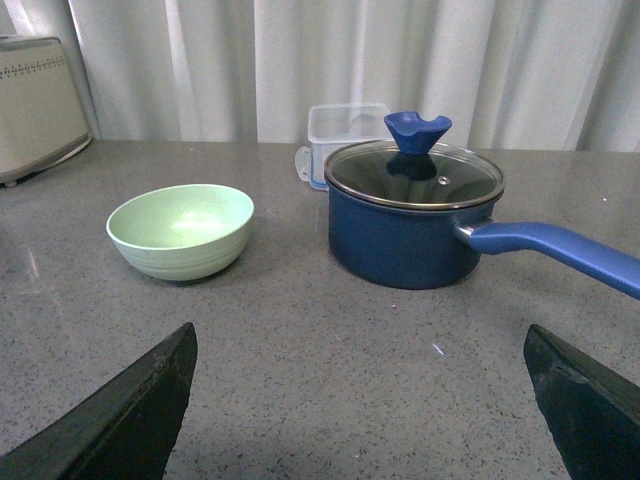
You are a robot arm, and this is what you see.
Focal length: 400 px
1. Along the approach vector, what's the offset from the TCP to the long handle @ column 616, row 269? Roughly is fine. Don't use digits.
twelve centimetres
2. How far should I advance the hand so its fingertips are level with the green bowl @ column 181, row 232? Roughly is fine. Don't use digits.
thirty-one centimetres
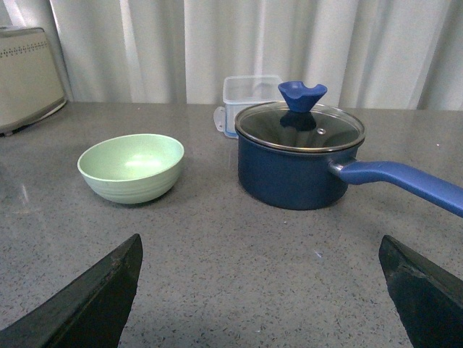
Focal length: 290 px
3. Along the approach vector, what's the offset from the TCP to the long handle @ column 445, row 195? Roughly is fine. Don't use digits.
twelve centimetres
4. How far should I advance the hand so its fingertips are level with the green bowl @ column 131, row 170? Roughly is fine. Don't use digits.
thirty centimetres
